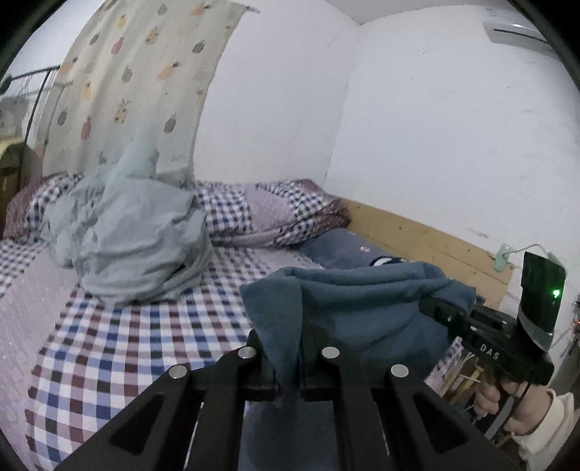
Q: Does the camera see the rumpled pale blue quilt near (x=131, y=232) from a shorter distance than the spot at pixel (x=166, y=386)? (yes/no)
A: No
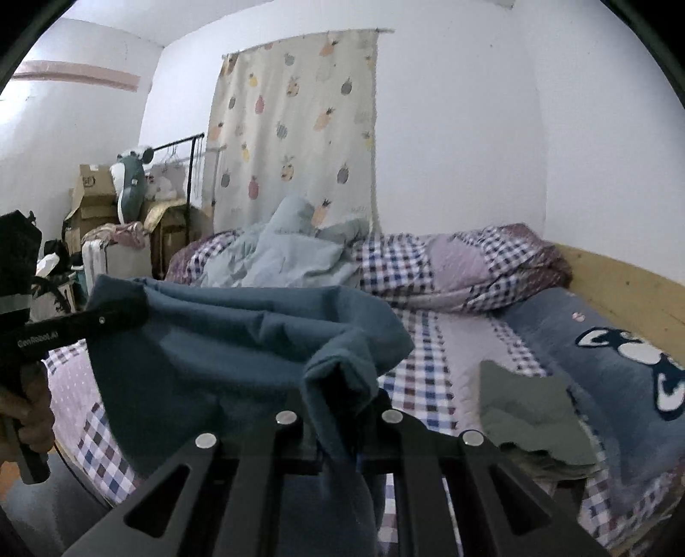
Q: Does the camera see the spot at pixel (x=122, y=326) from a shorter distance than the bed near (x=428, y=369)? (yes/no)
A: Yes
